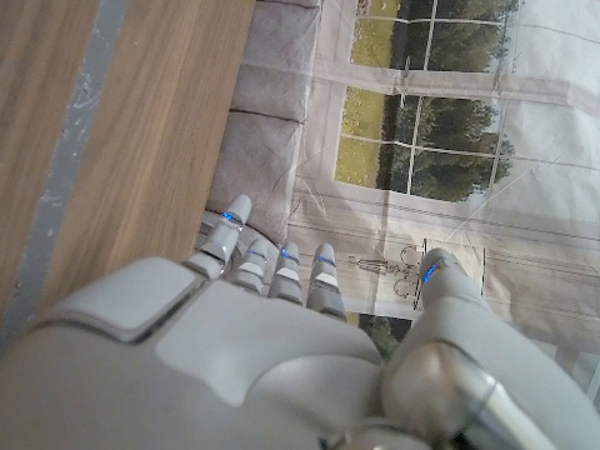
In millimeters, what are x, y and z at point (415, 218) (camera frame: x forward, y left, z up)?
(450, -189, 10)

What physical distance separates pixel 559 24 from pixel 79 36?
2.075 feet

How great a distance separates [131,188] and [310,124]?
0.304 meters

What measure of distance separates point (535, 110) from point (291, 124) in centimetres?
38.0

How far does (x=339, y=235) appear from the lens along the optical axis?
0.449m

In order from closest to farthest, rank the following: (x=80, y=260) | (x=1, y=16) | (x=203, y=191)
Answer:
(x=1, y=16) → (x=80, y=260) → (x=203, y=191)

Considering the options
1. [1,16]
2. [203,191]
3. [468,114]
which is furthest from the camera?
[468,114]

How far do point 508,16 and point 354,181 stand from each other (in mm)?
340

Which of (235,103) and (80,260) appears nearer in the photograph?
(80,260)

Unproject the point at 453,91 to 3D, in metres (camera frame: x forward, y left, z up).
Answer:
(0.451, -0.249, 0.199)

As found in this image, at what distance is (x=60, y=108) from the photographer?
15.3 cm

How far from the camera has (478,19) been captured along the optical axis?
44.7 centimetres

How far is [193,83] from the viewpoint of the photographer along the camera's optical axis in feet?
0.998

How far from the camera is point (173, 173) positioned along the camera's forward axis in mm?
297

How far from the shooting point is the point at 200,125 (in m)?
0.348

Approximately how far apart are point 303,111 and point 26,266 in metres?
0.395

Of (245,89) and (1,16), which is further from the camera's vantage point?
(245,89)

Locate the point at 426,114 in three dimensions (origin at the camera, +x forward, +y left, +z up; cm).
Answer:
(45.9, -21.0, 16.8)

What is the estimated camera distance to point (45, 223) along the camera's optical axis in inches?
6.14

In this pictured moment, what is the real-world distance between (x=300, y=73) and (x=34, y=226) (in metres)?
0.419

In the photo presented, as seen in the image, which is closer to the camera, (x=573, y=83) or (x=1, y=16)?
(x=1, y=16)

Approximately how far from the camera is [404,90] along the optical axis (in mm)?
467

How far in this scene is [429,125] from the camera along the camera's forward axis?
0.458 meters
